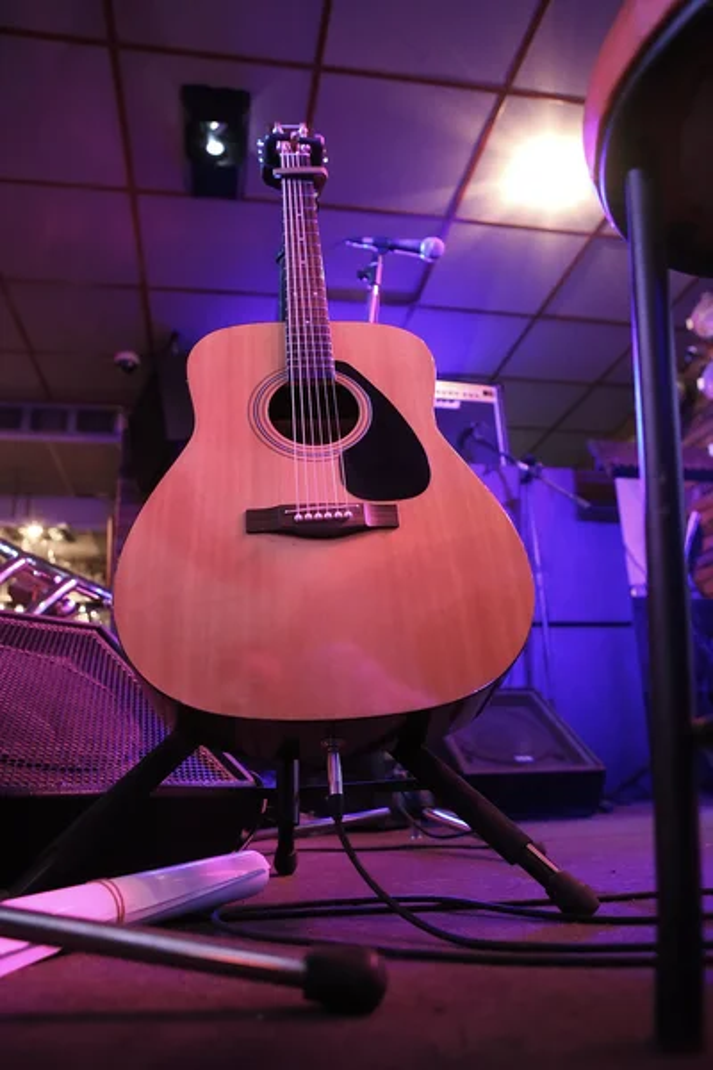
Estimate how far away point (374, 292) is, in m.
2.211
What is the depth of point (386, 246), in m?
2.232
